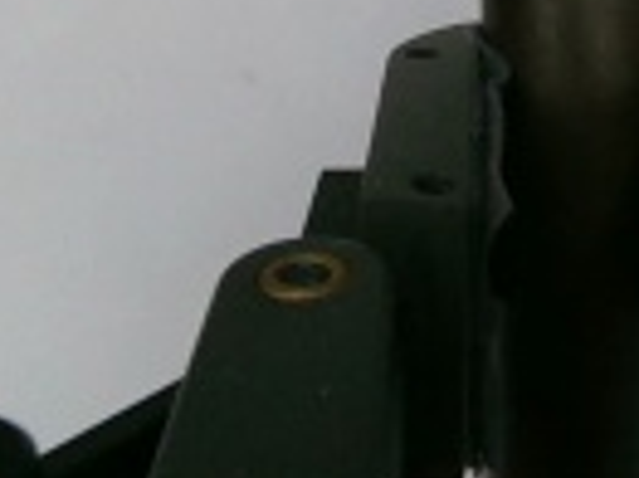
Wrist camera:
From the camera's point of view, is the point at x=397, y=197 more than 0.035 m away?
yes
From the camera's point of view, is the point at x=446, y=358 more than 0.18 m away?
no
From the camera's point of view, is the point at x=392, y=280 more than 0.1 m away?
no
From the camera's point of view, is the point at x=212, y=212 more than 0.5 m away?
no
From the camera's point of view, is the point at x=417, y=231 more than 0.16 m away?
no
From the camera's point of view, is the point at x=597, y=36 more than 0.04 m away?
yes
